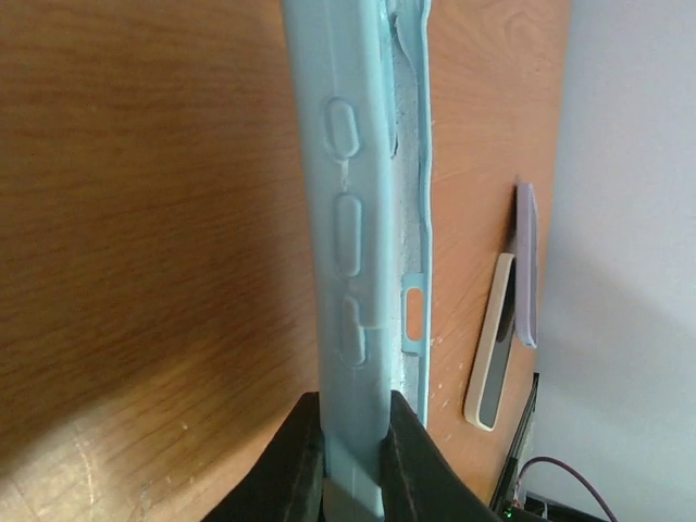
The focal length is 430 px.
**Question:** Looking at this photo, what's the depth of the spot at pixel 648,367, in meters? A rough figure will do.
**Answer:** That's 0.67 m.

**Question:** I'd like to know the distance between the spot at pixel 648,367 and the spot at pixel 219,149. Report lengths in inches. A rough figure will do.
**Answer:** The distance is about 31 in.

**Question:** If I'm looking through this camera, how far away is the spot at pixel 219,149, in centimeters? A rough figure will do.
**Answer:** 10 cm, roughly.

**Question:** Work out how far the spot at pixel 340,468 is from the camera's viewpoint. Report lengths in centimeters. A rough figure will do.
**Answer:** About 7 cm from the camera.

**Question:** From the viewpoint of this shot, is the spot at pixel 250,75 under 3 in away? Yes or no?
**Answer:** No.

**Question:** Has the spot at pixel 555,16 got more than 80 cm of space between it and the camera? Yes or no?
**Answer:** No.

